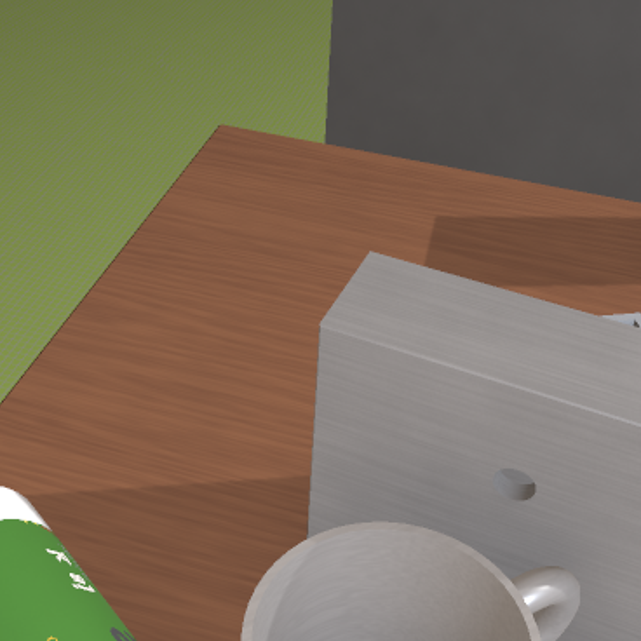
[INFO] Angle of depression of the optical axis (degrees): 39
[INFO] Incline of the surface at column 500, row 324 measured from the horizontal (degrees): 0
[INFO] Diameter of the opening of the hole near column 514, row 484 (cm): 1.2
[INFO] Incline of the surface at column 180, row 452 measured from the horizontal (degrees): 0
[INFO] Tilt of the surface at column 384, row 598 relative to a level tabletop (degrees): 86
